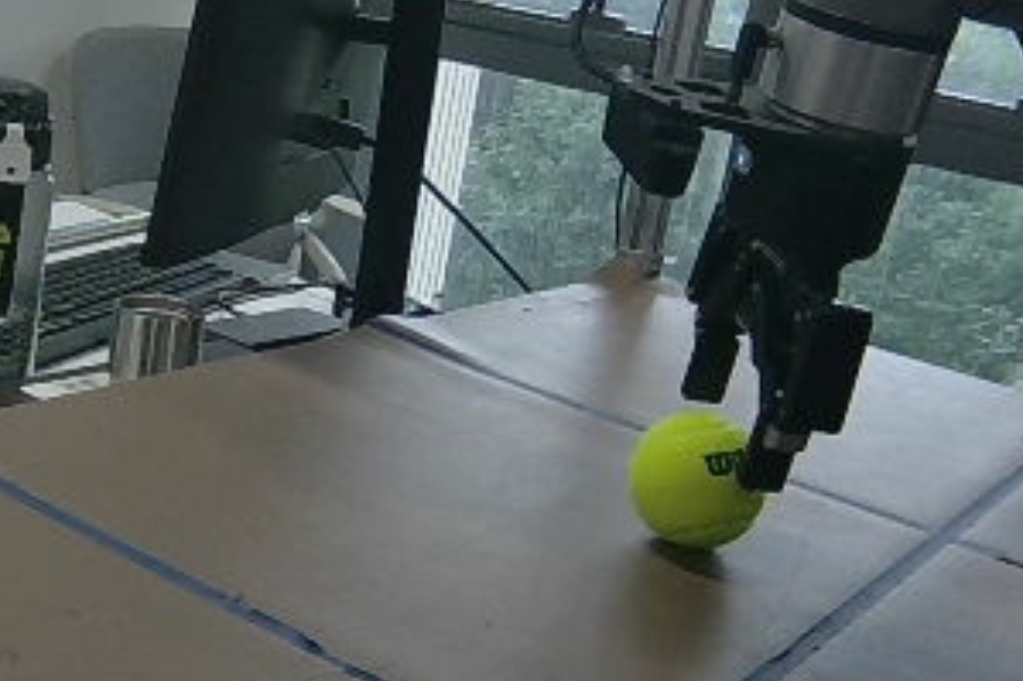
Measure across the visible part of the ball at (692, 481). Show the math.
Real size ≈ 6.7 cm
Endpoints: (674, 414), (710, 546)
Size in pixels = √((710 − 674)² + (546 − 414)²) = 137 px
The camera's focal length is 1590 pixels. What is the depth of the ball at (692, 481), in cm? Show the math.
Distance = focal length × real size ÷ size in pixels = 1590 × 6.7 ÷ 137 = 77.8 cm
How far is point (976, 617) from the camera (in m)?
0.764
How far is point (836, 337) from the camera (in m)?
0.673
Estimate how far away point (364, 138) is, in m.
1.306
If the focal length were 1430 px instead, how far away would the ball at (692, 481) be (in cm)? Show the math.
Distance = focal length × real size ÷ size in pixels = 1430 × 6.7 ÷ 137 = 69.9 cm
